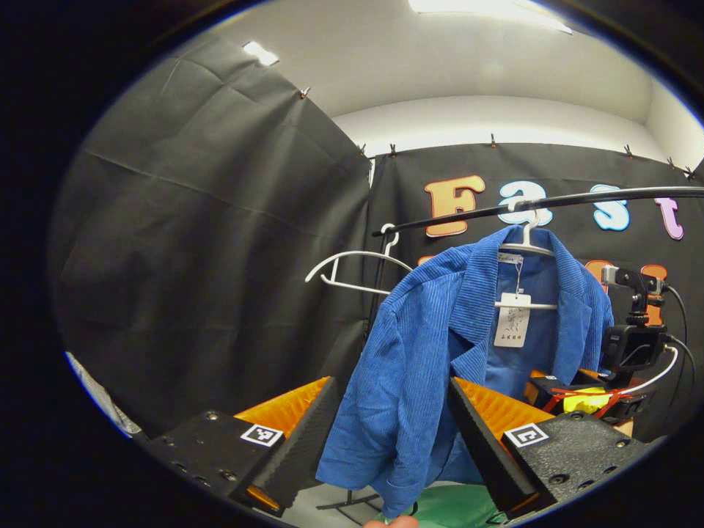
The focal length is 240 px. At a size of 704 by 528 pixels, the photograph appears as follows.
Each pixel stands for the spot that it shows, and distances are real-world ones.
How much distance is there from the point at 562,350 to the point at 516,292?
0.404 ft

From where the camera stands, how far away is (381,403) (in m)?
0.256

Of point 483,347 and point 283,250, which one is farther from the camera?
point 283,250

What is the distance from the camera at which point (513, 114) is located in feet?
3.971

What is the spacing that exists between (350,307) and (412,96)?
227.8cm

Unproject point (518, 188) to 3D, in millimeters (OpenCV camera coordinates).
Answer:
(669, -368, 738)

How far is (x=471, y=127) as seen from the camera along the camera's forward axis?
140.8 centimetres

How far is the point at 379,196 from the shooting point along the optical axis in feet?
3.730

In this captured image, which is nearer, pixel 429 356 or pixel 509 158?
pixel 429 356

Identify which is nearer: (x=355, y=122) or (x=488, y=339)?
(x=488, y=339)

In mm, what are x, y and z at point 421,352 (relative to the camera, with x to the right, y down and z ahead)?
(82, 125, 262)

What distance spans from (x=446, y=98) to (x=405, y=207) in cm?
174.1

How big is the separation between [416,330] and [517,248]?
19.5 cm

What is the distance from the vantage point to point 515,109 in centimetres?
120.5

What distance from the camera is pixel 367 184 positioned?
3.856ft

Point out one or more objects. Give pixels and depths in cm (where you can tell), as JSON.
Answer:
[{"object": "empty white hanger", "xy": [353, 268]}, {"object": "blue corduroy jacket", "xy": [442, 344], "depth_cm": 25.7}, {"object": "dark rail", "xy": [588, 198], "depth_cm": 19.4}]

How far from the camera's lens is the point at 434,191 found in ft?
3.175

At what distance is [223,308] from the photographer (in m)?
0.571
